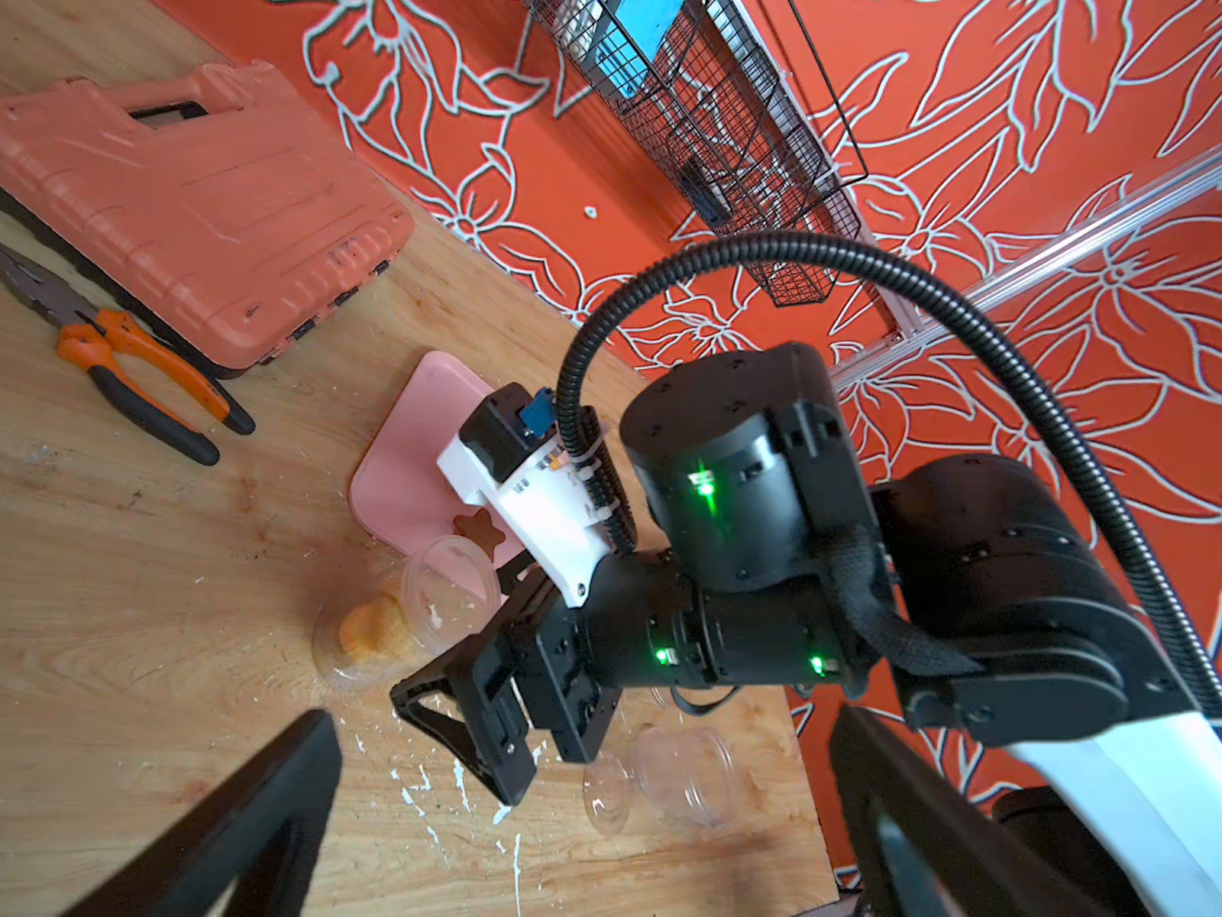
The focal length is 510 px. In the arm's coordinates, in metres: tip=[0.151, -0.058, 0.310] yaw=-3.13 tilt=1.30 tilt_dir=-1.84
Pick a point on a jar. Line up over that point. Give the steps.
Jar: pixel (410, 611)
Where the gripper would land: (154, 850)
Gap right in the image ≈ 0.055 m
Gap up in the image ≈ 0.098 m
Image right, in the arm's axes = (cos(yaw), sin(yaw)) = (cos(-3.13), sin(-3.13)) = (-1.000, -0.012)
Image up, in the arm's axes = (-sin(yaw), cos(yaw)) = (0.012, -1.000)
Move = gap right × image right + gap up × image up = 0.055 × (-1.000, -0.012) + 0.098 × (0.012, -1.000) = (-0.054, -0.099) m
New position = tip + move = (0.151, -0.058) + (-0.054, -0.099) = (0.097, -0.157) m
Distance to move = √((-0.054)² + (-0.099)²) = 0.113 m
Lined up to begin with (within 0.02 m)? 0.113 ≥ 0.02, so no
